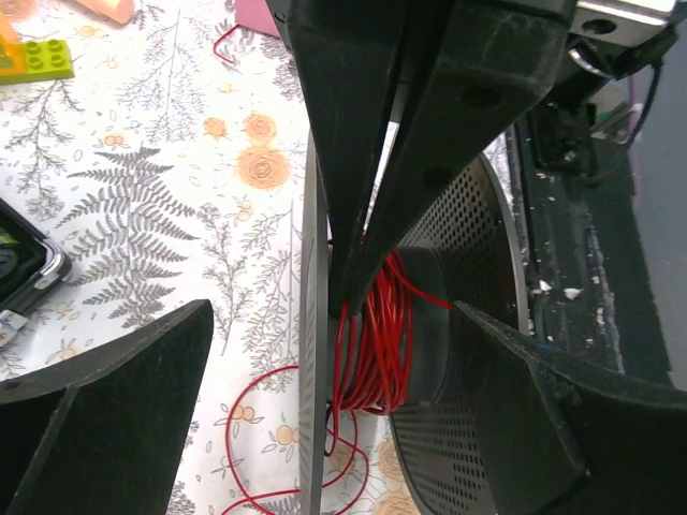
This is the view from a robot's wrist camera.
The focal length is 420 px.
Input: in this photo, which way does the pink box at (253,16) have to slide to end up at the green brick at (46,58): right or left?
Output: Left.
Input: If the gripper were moved 20 cm forward, would its fingertips pass beyond the pink box at (253,16)?
Output: No.
Input: Assess: does a 13 cm forward motion of the gripper leave the fingertips short of the green brick at (46,58)?
Output: Yes.
